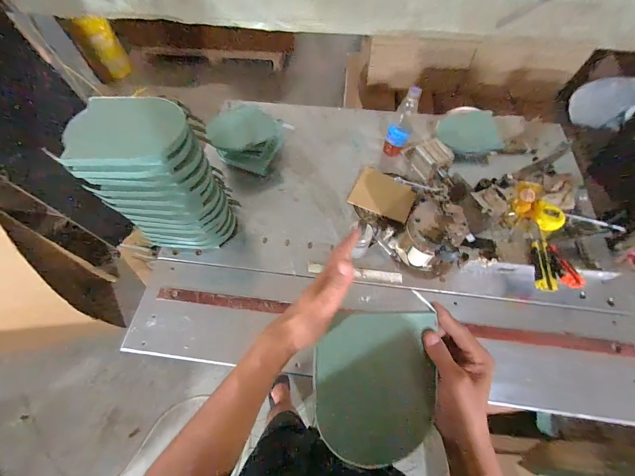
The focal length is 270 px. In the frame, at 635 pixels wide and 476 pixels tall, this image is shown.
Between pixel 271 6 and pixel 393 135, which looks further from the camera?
pixel 271 6

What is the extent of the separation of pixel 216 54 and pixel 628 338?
2.57m

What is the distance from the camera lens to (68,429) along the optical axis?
4.204ft

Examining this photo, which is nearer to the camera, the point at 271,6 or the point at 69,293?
the point at 271,6

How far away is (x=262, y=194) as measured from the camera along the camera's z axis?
81.2 centimetres

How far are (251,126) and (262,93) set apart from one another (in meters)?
1.78

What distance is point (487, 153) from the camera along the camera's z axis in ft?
2.77

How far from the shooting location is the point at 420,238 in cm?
59.0

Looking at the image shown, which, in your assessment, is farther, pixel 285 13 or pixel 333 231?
pixel 285 13

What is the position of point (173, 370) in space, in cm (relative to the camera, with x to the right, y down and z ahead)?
(-74.5, 68.5, 142.1)

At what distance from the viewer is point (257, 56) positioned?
210.6 cm

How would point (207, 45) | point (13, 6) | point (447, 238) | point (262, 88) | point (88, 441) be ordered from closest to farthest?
point (447, 238), point (13, 6), point (88, 441), point (207, 45), point (262, 88)

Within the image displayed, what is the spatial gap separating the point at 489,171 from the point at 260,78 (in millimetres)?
2002

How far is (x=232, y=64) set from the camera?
210.8 cm

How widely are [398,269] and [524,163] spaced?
0.51 meters

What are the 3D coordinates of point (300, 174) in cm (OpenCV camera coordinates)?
(-5.0, -18.9, 81.2)

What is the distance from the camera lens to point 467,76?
1.39m

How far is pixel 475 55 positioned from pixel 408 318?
1540 millimetres

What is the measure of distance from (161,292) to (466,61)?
166.2 cm

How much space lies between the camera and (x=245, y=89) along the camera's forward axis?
88.00 inches

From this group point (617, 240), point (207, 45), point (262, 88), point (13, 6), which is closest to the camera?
point (617, 240)

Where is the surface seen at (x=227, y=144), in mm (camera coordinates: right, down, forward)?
(-249, -259, 760)

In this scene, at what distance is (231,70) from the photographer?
213.7 cm
